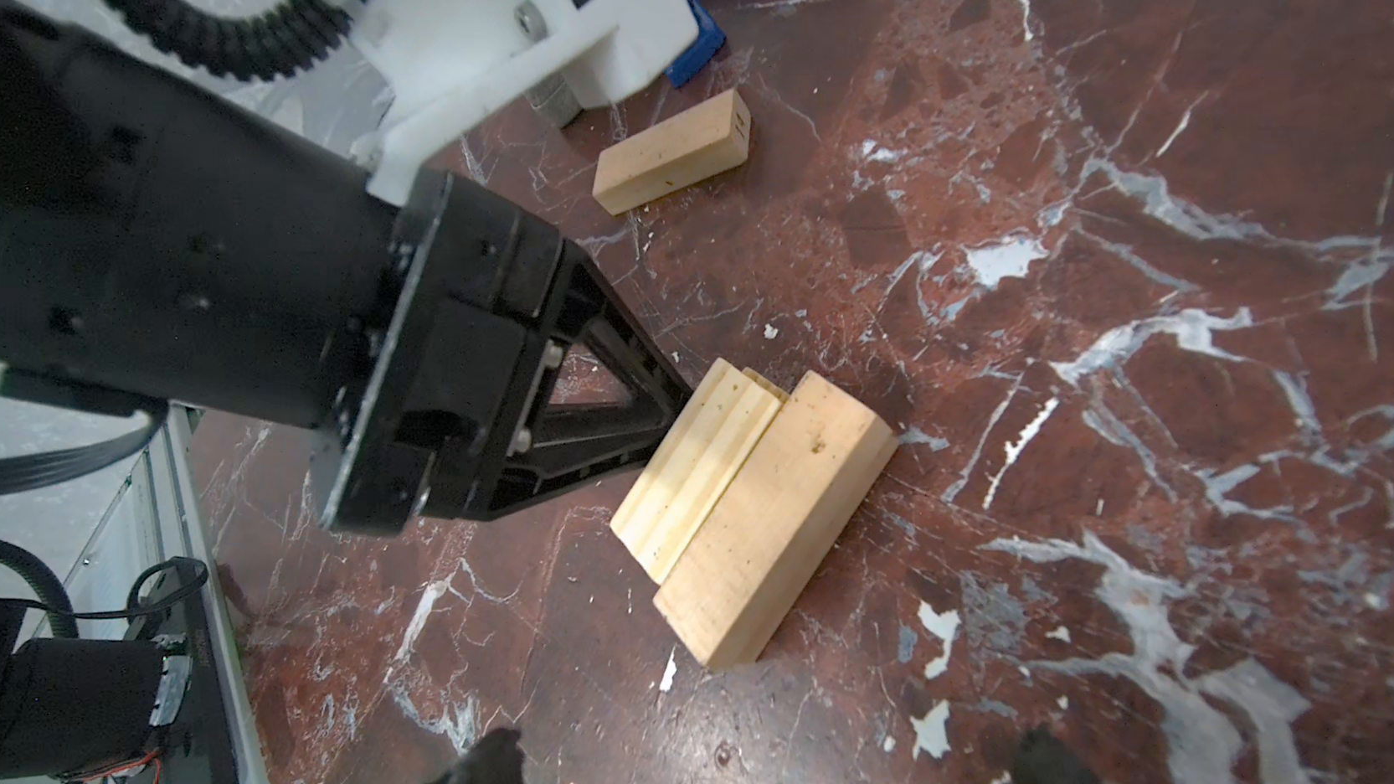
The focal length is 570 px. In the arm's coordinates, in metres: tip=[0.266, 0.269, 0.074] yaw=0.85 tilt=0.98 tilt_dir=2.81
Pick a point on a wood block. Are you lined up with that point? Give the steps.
Wood block: pixel (695, 144)
Going straight down, the gripper lands at: (880, 733)
Offset right in the picture ≈ -0.053 m
Offset up in the picture ≈ 0.205 m
Picture right, in the arm's axes = (cos(yaw), sin(yaw)) = (cos(0.85), sin(0.85)) = (0.660, 0.751)
Picture up, in the arm's axes = (-sin(yaw), cos(yaw)) = (-0.751, 0.660)
Move = offset right × picture right + offset up × picture up = -0.053 × (0.660, 0.751) + 0.205 × (-0.751, 0.660) = (-0.189, 0.095) m
Goal = tip + move = (0.266, 0.269) + (-0.189, 0.095) = (0.077, 0.364) m
Length of the move = √((-0.189)² + 0.095²) = 0.212 m
Lined up (within 0.02 m)? 0.212 ≥ 0.02, so no
